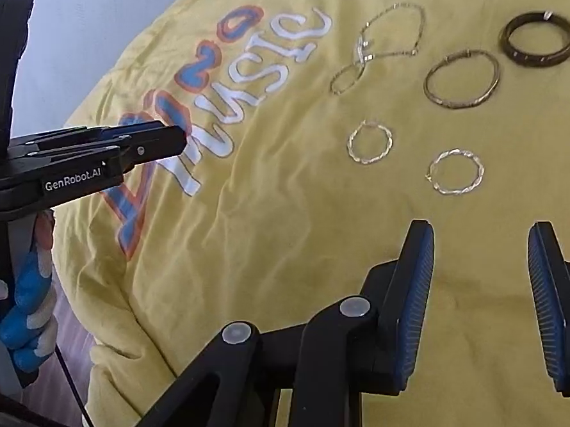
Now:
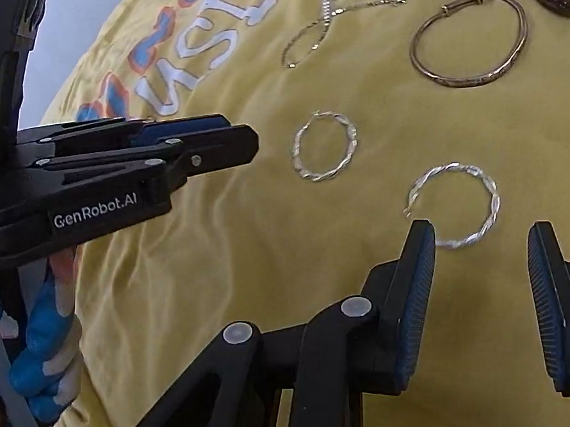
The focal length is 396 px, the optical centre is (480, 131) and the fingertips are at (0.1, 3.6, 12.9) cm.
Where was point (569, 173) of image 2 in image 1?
[523, 156]
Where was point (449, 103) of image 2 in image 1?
[450, 118]
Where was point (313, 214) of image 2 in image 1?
[365, 182]
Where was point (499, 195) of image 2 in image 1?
[483, 166]
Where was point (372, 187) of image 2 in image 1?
[404, 167]
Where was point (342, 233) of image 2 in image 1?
[388, 190]
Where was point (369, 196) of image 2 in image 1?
[402, 172]
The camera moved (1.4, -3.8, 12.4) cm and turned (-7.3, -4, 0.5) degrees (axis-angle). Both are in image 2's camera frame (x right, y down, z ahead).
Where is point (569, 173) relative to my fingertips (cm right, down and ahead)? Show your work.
In image 1: (523, 156)
Lens distortion: small
With the camera's turn undone = (523, 156) rotated by (7.3, 4, -0.5) degrees = (551, 105)
Shift in y = 105 - 173 = -68 px
Pixels from centre = 105 - 131 = -26 px
Depth = (focal length × move down - pixels from centre × move ahead) / shift = (396 × (-3.8) - (-26) × 12.4) / (-68) = (-1504.8 - (-322.4)) / (-68) = -1182.4 / (-68) = 17.4 cm
Right of the camera = (x - centre x) × depth / focal length = (569 - 480) × 17.4 / 396 = 3.9 cm
Down from the camera = (y - centre y) × depth / focal length = (173 - 131) × 17.4 / 396 = 1.8 cm
From the fingertips = (right, down, depth) - fingertips = (3.9, 1.8, 17.4) - (0.1, 3.6, 12.9) = (3.8, -1.8, 4.5) cm
If I closed now, would that point be between the fingertips? no
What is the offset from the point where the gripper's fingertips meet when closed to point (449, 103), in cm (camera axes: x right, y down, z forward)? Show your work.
In image 1: (450, 118)
Lens distortion: small
With the camera's turn undone = (450, 118) rotated by (7.3, 4, -0.5) degrees = (477, 67)
Shift in y = 67 - 103 = -36 px
Pixels from centre = 67 - 131 = -64 px
Depth = (focal length × move down - pixels from centre × move ahead) / shift = (396 × (-3.8) - (-64) × 12.4) / (-36) = (-1504.8 - (-793.6)) / (-36) = -711.2 / (-36) = 19.8 cm
Right of the camera = (x - centre x) × depth / focal length = (449 - 480) × 19.8 / 396 = -1.6 cm
Down from the camera = (y - centre y) × depth / focal length = (103 - 131) × 19.8 / 396 = -1.4 cm
From the fingertips = (right, down, depth) - fingertips = (-1.6, -1.4, 19.8) - (0.1, 3.6, 12.9) = (-1.7, -5.0, 6.9) cm
If I closed now, would that point be between the fingertips? no
